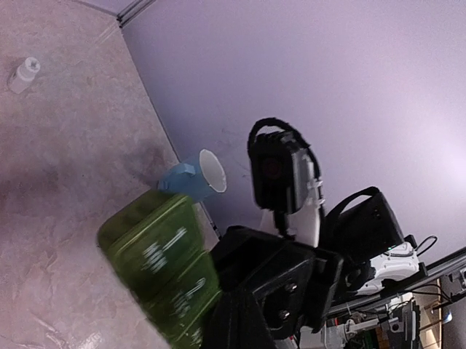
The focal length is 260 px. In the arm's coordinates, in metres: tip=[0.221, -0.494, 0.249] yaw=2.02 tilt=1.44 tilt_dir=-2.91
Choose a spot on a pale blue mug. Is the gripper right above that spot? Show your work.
Pale blue mug: at (199, 177)
Going straight down, the gripper lands at: (188, 311)
Gap right in the image ≈ 0.116 m
Gap up in the image ≈ 0.270 m
Image right, in the arm's axes = (cos(yaw), sin(yaw)) = (cos(2.02), sin(2.02)) = (-0.434, 0.901)
Image up, in the arm's axes = (-sin(yaw), cos(yaw)) = (-0.901, -0.434)
Move = gap right × image right + gap up × image up = 0.116 × (-0.434, 0.901) + 0.270 × (-0.901, -0.434) = (-0.294, -0.013) m
Goal = tip + move = (0.221, -0.494) + (-0.294, -0.013) = (-0.073, -0.507) m
Length of the move = √((-0.294)² + (-0.013)²) = 0.294 m
Lined up (within 0.02 m)? 0.294 ≥ 0.02, so no
